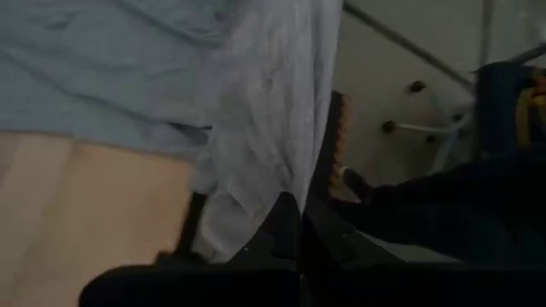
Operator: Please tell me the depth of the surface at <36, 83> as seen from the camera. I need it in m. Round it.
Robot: 0.32 m
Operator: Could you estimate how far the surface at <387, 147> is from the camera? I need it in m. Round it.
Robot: 1.52 m
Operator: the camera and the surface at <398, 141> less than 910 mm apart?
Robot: no
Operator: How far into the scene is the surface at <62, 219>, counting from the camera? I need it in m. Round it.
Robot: 0.31 m
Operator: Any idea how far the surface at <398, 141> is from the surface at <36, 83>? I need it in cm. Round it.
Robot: 158 cm
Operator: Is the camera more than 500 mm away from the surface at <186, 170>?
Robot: no
